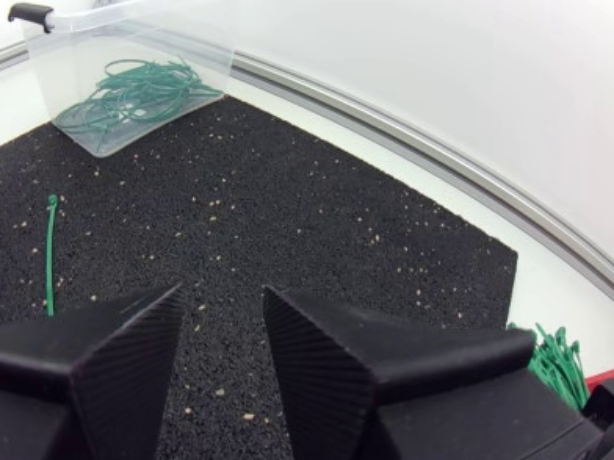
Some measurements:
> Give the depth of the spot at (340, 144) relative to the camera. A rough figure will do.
19in
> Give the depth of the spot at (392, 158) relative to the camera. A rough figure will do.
20in
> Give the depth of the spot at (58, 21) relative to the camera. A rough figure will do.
8in
